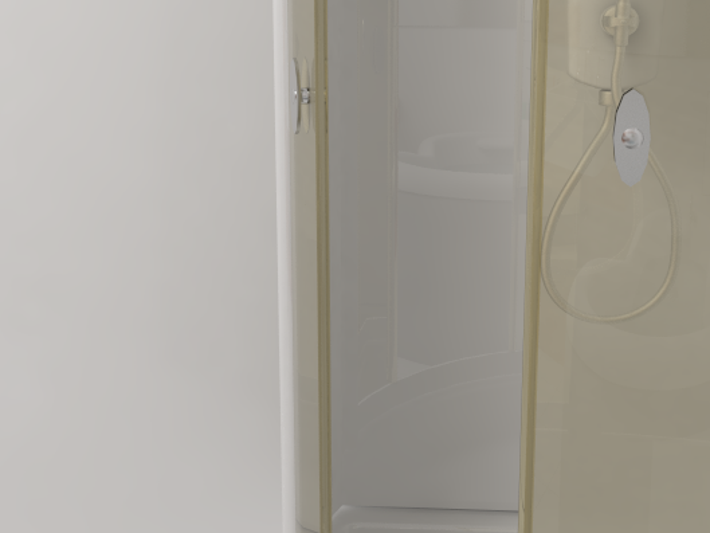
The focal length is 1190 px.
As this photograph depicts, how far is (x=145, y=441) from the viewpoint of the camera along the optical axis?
2.47 metres

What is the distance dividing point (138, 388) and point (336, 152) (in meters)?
0.64

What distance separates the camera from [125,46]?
2.28 meters

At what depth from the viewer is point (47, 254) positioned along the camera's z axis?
7.87 feet

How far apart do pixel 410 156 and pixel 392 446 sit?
58 centimetres

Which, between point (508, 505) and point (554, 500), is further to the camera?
point (508, 505)

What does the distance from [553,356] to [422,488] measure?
1.04 meters

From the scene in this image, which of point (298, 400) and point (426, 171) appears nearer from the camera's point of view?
point (298, 400)

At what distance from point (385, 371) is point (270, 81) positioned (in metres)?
0.60

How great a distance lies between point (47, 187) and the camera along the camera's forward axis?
7.75 feet

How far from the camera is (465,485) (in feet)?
7.82

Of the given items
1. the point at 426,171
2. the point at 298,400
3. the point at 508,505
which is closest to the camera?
the point at 298,400

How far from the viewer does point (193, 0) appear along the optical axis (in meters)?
2.24

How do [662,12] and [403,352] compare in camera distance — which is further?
[403,352]

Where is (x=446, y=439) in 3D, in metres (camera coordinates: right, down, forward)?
(0.18, 0.34, 2.36)

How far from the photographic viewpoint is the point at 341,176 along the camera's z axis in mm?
2261

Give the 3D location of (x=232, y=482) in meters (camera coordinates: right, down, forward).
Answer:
(-0.25, 0.44, 2.47)

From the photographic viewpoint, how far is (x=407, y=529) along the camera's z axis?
2354 millimetres

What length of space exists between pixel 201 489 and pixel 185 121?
2.48ft

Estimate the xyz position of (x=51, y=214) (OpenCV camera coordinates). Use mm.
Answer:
(-589, -103, 2377)

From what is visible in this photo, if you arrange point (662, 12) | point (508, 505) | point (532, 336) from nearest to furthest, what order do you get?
1. point (662, 12)
2. point (532, 336)
3. point (508, 505)

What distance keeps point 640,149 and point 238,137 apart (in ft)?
3.71

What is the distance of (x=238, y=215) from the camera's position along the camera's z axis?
2331mm
